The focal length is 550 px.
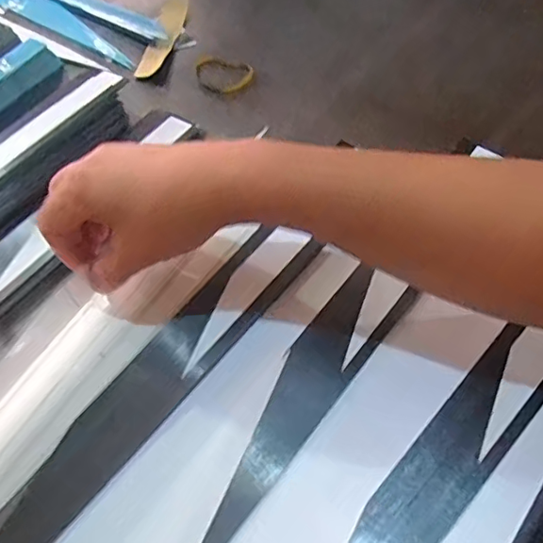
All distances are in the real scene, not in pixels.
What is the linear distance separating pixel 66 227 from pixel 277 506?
18.6cm

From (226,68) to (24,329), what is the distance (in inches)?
10.97

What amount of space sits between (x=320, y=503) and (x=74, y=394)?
15.4 cm

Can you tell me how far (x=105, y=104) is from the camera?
0.428 m

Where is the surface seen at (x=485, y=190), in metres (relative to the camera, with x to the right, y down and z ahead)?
(0.098, -0.037, 0.251)

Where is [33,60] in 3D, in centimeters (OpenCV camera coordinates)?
(-20.6, -18.2, 47.5)

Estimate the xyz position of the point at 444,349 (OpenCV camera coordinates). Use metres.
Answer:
(0.100, 0.045, 0.318)

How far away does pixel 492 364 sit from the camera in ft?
1.005

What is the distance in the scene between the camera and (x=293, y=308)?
0.339 meters

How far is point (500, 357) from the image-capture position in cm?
30.7

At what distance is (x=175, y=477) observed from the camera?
288mm

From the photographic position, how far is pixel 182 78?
478mm

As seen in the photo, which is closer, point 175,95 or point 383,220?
point 383,220

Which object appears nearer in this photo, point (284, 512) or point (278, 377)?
point (284, 512)

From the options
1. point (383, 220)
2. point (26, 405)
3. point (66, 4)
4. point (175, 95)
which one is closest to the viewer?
point (383, 220)

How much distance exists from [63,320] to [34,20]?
1.166ft

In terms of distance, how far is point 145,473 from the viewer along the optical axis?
289mm

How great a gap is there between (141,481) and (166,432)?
28mm

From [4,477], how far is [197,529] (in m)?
0.110

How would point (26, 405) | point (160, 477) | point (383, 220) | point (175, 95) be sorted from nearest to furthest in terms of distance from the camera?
point (383, 220)
point (160, 477)
point (26, 405)
point (175, 95)

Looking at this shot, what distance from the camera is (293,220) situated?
26.8 cm

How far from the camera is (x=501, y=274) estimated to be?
0.258 m
